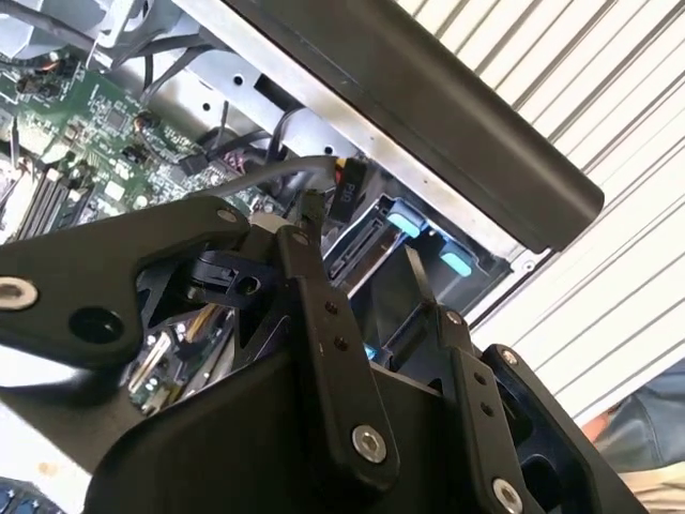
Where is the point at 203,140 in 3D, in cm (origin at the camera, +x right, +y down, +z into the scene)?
(-10.7, -9.0, 33.0)

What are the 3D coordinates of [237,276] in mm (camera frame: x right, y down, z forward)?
(-25, 5, 102)

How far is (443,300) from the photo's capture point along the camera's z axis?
24.0 cm

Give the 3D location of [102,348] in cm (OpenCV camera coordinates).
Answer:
(-3.4, 1.3, 6.0)

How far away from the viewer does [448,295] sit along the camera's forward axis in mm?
237

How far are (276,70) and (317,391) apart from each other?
13.0 cm

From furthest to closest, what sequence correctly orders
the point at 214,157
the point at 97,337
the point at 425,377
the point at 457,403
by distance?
the point at 214,157 > the point at 425,377 > the point at 457,403 > the point at 97,337

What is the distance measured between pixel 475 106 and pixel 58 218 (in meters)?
0.32

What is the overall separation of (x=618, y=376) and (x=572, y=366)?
0.160ft

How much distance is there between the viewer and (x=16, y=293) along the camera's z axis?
6.0 cm

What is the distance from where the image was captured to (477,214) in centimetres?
17.9

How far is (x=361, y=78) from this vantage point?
0.16 meters

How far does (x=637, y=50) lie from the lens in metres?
0.30

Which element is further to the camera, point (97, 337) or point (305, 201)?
point (305, 201)

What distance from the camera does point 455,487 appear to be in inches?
2.76

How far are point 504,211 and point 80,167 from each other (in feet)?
1.05

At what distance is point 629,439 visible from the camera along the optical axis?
64.5 centimetres

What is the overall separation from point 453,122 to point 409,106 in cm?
1.8

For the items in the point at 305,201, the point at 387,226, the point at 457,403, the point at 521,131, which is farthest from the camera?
the point at 387,226

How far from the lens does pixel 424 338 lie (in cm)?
11.6

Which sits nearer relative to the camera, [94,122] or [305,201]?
[305,201]

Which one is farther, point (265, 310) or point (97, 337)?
point (265, 310)

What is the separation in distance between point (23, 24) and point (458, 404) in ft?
0.92
